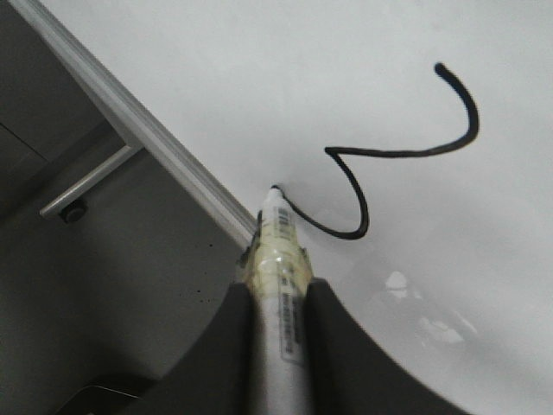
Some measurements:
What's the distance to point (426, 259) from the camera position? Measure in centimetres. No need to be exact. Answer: 15 centimeters
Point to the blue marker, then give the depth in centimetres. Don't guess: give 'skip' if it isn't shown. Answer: skip
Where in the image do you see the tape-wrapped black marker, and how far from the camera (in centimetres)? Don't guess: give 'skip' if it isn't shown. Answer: (278, 260), 13 centimeters
